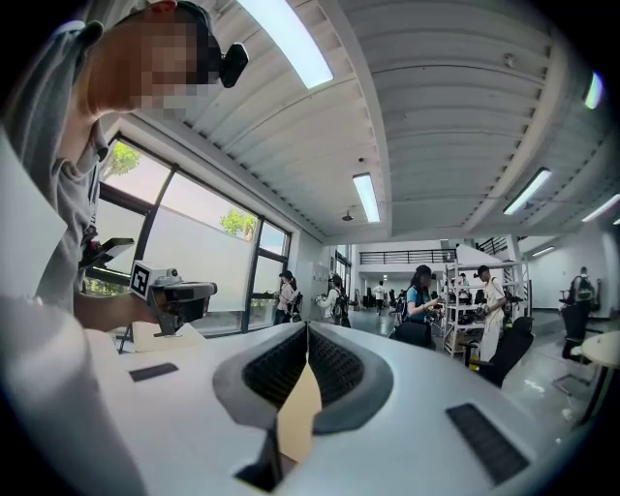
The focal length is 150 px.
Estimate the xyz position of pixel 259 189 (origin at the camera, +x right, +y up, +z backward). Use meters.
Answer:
(-0.826, 1.015, -2.231)

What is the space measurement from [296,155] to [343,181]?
0.81 meters

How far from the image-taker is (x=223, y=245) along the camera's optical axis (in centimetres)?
213.8

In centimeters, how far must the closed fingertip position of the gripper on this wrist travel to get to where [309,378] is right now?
94.6

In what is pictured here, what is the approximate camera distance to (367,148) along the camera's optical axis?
4.758 ft

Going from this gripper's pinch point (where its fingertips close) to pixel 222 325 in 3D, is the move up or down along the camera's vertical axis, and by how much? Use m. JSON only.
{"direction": "down", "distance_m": 1.173}

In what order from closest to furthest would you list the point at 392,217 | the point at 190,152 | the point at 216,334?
1. the point at 190,152
2. the point at 216,334
3. the point at 392,217

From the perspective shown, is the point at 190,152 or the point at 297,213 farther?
the point at 297,213

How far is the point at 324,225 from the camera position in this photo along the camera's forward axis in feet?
12.13

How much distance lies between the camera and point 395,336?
1.25m

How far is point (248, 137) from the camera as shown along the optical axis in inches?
55.68

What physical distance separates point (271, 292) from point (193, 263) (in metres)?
1.67

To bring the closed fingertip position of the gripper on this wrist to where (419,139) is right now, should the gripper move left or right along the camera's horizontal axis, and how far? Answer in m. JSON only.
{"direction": "right", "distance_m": 1.230}

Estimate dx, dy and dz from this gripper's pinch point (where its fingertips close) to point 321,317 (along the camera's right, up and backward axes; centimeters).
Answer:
(28.1, -149.2, -312.2)

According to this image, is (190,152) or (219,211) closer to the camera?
(190,152)

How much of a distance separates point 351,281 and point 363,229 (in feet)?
6.47

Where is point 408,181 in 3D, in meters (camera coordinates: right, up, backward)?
(1.482, 1.041, -1.827)

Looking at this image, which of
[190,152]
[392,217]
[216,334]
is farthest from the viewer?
[392,217]

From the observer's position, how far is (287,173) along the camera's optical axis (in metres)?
2.05

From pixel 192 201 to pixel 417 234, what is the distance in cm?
460.9

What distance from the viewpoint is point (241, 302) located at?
2370 millimetres

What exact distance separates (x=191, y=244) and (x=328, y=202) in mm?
2404

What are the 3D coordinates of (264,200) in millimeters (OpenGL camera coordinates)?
(-769, 884, -2397)

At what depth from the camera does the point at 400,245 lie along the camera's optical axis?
4.93m

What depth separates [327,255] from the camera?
463.2 centimetres

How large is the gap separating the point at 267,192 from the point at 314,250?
2.04 meters
